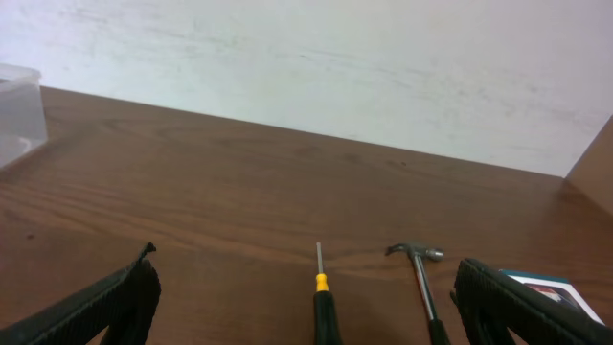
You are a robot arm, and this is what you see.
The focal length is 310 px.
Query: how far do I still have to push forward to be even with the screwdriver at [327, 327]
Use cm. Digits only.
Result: 10.1
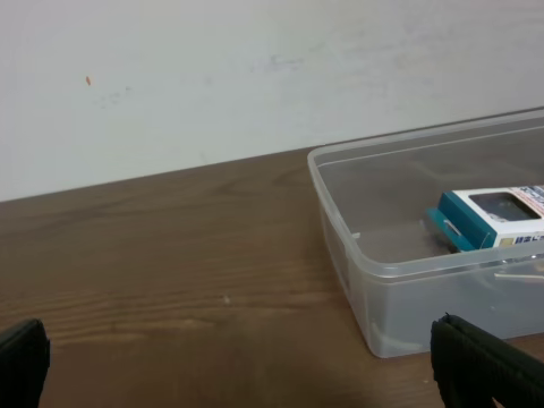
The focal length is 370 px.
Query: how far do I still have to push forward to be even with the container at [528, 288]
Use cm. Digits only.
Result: 11.5
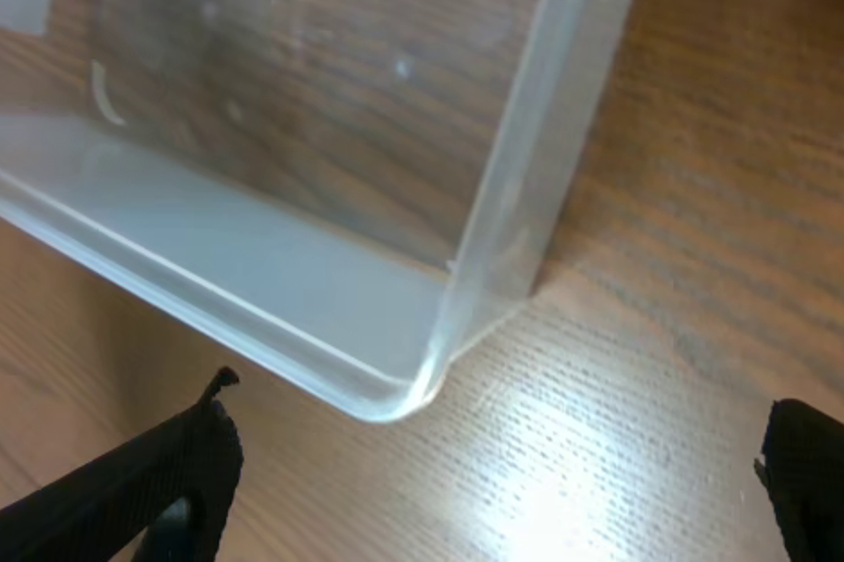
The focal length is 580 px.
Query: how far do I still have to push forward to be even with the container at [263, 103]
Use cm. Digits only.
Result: 21.2
